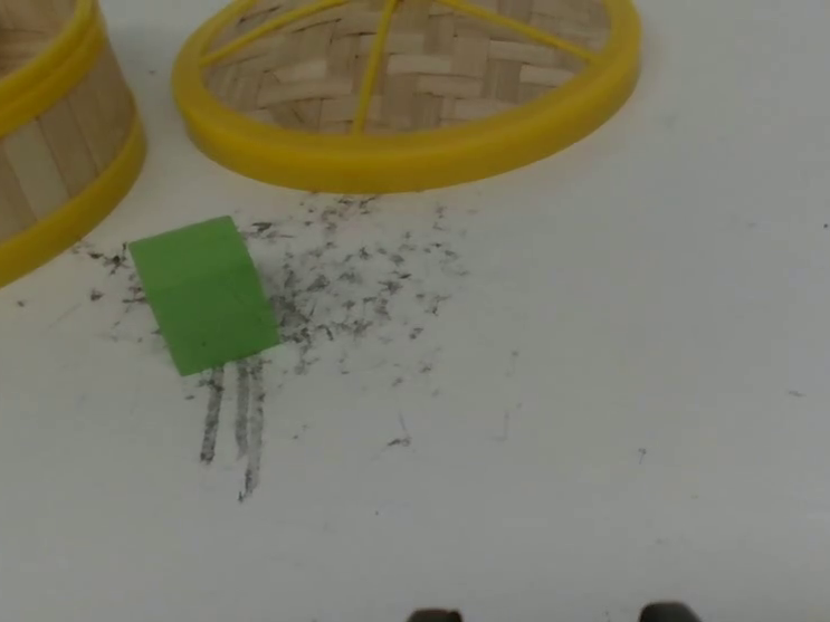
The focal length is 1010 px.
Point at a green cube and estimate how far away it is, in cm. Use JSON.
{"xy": [199, 277], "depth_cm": 32.8}
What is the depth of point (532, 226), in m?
0.398
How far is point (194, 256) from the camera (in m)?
0.335
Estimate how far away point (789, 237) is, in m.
0.378
